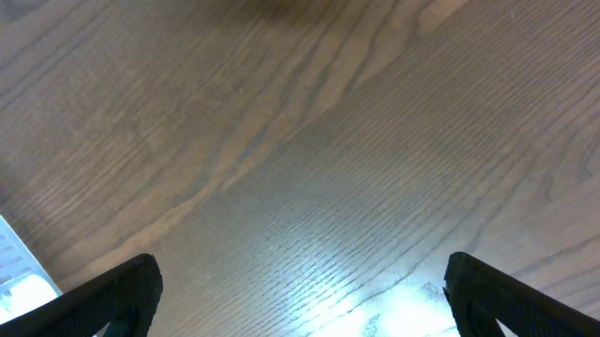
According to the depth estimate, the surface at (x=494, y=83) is 0.252 meters from the camera.
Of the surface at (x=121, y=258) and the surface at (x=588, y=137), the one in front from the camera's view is the surface at (x=588, y=137).
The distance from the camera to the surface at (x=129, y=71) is 0.280 meters.
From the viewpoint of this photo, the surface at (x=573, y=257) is 0.263 meters away.
